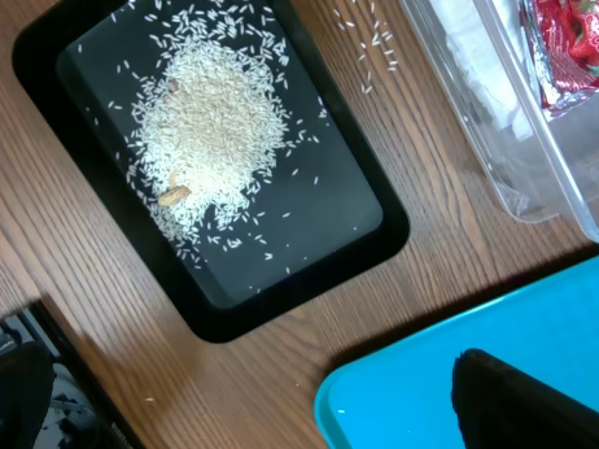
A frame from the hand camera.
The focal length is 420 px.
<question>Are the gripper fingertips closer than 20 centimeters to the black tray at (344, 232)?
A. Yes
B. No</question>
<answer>B</answer>
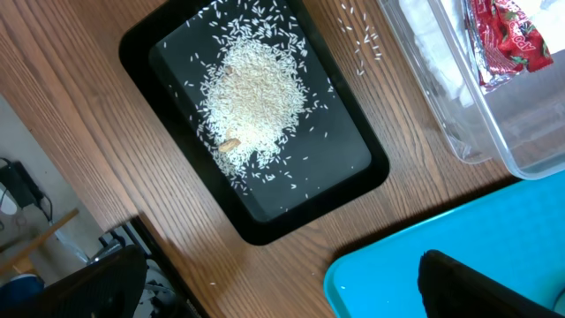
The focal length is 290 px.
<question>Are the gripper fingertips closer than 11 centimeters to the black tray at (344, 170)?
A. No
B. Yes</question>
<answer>A</answer>
